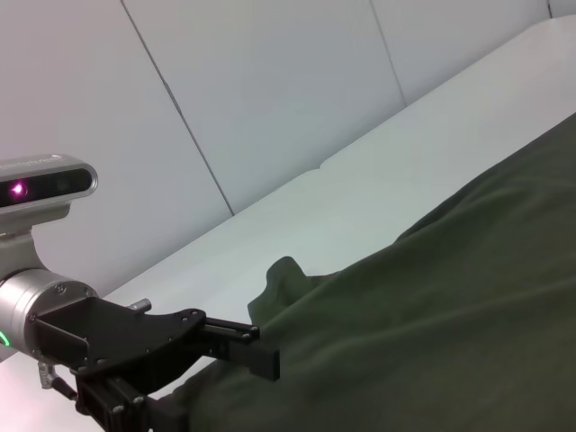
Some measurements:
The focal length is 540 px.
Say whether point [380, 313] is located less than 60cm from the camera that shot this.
Yes.
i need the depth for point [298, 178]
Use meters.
About 0.912m.
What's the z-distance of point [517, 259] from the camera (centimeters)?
About 45.2cm.
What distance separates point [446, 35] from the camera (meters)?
About 1.021m.
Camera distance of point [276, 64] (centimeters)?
About 88.2cm.
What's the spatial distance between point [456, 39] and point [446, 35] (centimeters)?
About 2.6cm.
